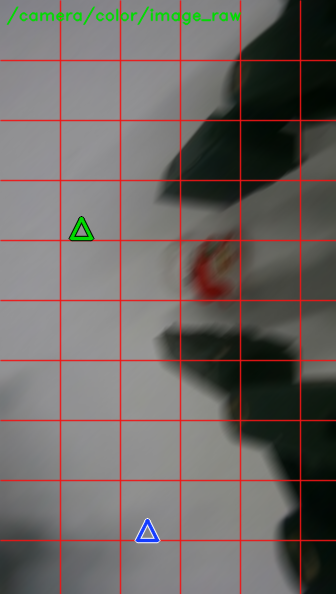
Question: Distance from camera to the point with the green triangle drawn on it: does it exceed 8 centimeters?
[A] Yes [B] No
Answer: [A] Yes

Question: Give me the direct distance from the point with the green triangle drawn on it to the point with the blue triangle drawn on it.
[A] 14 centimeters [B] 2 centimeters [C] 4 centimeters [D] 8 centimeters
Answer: [A] 14 centimeters

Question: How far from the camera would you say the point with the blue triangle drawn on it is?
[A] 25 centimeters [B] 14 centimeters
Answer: [B] 14 centimeters

